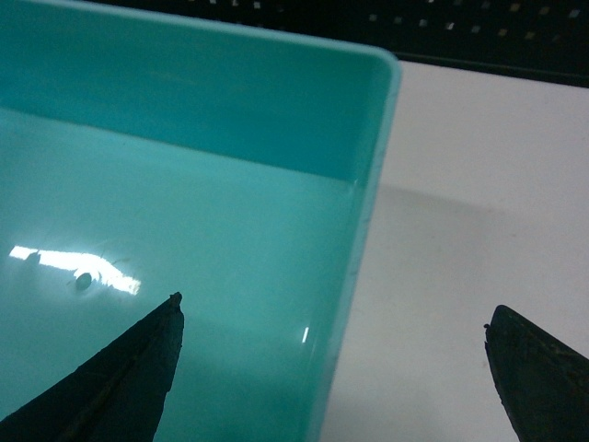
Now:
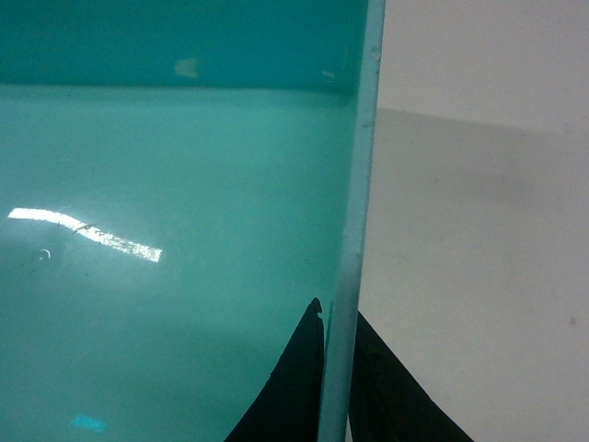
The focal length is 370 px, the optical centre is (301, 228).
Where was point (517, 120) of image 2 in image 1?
[470, 225]
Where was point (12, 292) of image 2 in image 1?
[64, 347]
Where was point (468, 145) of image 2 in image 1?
[433, 243]
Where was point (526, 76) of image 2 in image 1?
[478, 190]
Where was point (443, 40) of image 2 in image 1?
[416, 155]
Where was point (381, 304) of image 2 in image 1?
[362, 370]
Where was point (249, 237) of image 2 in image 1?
[261, 310]
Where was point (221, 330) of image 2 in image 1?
[237, 386]
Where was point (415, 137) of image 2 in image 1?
[393, 235]
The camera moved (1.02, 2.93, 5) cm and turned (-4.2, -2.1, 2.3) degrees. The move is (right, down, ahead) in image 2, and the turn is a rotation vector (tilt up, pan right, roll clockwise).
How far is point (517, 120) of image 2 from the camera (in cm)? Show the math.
Same point in image 1: (470, 225)
Lens distortion: small
Without the rotation = (470, 225) rotated by (4.2, 2.1, -2.3) degrees = (487, 190)
Disparity in y = 190 - 120 = 70 px
Pixels from centre = 190 - 228 = -38 px
Depth = (focal length × move down - pixels from centre × move ahead) / disparity = (370 × 2.93 - (-38) × 5) / 70 = (1084.1 - (-190)) / 70 = 1274.1 / 70 = 18.2 cm
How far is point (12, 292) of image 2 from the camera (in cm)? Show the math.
Same point in image 1: (64, 347)
Lens distortion: small
Without the rotation = (64, 347) rotated by (4.2, 2.1, -2.3) degrees = (92, 324)
Disparity in x = 92 - 12 = 80 px
Pixels from centre = 92 - 301 = -209 px
Depth = (focal length × move right - pixels from centre × move ahead) / disparity = (370 × 1.02 - (-209) × 5) / 80 = (377.4 - (-1045)) / 80 = 1422.4 / 80 = 17.8 cm
